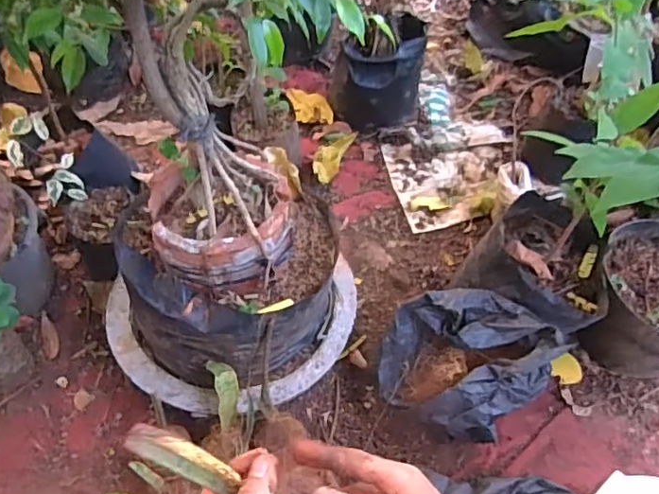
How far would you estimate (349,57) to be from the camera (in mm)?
1090

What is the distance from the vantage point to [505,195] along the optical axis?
98.0 cm

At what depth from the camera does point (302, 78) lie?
1.266 metres

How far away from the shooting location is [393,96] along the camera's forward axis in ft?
3.729

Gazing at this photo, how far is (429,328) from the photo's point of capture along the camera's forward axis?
0.773 meters

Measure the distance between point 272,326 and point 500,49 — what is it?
3.148 ft

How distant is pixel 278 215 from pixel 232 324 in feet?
0.460

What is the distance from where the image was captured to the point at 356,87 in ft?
3.649

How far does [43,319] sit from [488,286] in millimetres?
697

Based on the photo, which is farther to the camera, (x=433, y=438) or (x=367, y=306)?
(x=367, y=306)

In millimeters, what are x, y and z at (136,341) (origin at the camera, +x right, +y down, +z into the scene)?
(-276, 137, 784)

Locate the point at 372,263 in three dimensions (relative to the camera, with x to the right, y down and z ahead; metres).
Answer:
(0.072, 0.032, 0.969)

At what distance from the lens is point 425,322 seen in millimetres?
765

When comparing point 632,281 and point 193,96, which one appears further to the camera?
point 632,281

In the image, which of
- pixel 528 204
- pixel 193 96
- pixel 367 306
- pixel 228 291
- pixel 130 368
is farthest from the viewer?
pixel 367 306

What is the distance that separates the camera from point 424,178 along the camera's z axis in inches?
43.60

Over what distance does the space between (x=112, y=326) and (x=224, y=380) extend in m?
0.214

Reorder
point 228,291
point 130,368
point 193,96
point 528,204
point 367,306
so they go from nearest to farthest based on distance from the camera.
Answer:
1. point 193,96
2. point 228,291
3. point 130,368
4. point 528,204
5. point 367,306

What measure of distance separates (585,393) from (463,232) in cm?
33.4

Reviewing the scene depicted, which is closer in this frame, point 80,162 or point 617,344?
point 617,344

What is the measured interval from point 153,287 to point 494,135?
782 mm

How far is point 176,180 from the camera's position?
705 millimetres

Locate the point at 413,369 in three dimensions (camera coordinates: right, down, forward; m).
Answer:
(0.116, 0.173, 0.776)
